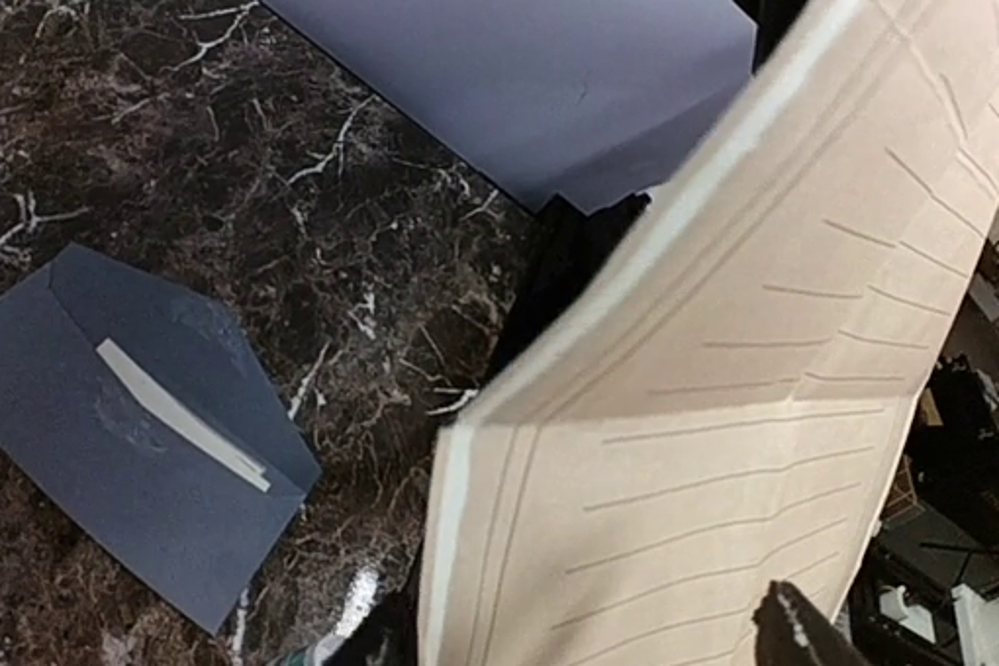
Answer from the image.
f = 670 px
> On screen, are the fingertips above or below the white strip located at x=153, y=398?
below
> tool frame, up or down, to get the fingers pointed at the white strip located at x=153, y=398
down
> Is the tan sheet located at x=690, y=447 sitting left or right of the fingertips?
right
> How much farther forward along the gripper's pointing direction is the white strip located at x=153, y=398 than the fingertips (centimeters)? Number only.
20.8
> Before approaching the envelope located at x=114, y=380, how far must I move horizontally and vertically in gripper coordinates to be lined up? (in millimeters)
267 to the left, 103 down
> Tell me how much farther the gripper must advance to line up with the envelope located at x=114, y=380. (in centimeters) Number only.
20.1
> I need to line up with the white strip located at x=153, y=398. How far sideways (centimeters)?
24.7 to the left
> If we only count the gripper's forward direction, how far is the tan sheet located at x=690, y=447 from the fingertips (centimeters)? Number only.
2.9
